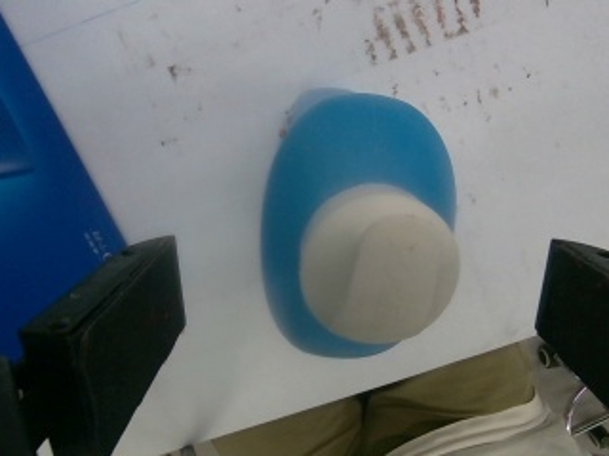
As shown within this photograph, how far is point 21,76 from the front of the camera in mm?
232

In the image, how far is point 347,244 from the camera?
0.08 metres

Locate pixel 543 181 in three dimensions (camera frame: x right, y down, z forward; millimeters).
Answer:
(166, -32, 281)

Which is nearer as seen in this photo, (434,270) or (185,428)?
(434,270)

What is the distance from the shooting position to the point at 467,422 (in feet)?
1.45

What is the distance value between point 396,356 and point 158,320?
0.26 metres

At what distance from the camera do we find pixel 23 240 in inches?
7.56

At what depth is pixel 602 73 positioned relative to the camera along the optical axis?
10.27 inches

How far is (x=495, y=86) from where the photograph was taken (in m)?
0.26

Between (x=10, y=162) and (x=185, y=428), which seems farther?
(x=185, y=428)

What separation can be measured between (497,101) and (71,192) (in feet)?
0.87

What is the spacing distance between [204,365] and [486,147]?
0.831ft

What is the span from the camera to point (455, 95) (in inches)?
10.24

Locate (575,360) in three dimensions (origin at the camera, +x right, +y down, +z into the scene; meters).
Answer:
(0.056, 0.027, 0.083)

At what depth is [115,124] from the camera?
0.843 feet

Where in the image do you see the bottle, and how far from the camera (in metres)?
(343, 171), 0.094 metres

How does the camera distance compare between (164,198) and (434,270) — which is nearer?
(434,270)

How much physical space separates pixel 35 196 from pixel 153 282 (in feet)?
0.53
